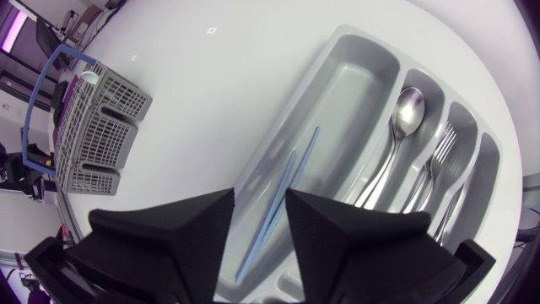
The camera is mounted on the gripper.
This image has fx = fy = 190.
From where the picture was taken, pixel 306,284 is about 0.086 meters away.
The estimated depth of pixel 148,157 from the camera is 0.278 meters.
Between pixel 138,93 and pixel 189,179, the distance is 0.175 meters.
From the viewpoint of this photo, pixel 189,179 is 0.248 meters away.
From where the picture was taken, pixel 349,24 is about 0.241 meters away.
